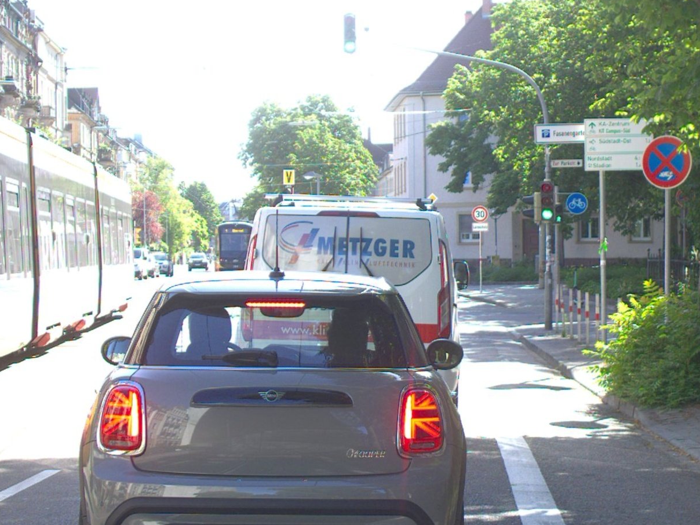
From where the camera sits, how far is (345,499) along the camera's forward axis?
8.23 meters

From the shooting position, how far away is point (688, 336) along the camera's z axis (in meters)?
21.4

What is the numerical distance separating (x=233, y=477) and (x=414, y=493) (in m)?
0.76

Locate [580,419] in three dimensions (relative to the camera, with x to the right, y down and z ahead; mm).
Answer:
(2279, 1538, 19617)

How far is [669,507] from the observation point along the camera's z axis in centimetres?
1270

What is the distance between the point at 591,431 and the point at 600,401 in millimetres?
4740

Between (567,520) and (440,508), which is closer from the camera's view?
(440,508)

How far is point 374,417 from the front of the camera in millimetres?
8349

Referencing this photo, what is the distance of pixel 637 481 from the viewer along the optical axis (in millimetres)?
14125

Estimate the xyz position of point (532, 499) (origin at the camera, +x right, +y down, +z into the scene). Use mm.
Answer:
(1183, 1524, 12829)

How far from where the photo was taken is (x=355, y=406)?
8.53 m

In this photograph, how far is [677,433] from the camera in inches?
730

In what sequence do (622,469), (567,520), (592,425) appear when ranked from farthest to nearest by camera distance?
(592,425) > (622,469) > (567,520)

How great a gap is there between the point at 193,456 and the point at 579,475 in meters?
6.57

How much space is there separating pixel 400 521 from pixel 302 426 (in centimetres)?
57

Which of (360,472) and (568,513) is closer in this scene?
(360,472)

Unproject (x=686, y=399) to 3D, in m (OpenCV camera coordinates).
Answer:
(3.38, 1.37, 19.92)

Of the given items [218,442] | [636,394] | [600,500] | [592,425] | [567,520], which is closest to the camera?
[218,442]

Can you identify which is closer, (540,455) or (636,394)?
(540,455)

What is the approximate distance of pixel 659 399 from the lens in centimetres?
2012

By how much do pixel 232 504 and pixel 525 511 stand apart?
426 centimetres

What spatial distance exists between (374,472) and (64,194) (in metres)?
22.2

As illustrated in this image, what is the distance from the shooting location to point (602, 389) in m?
25.0
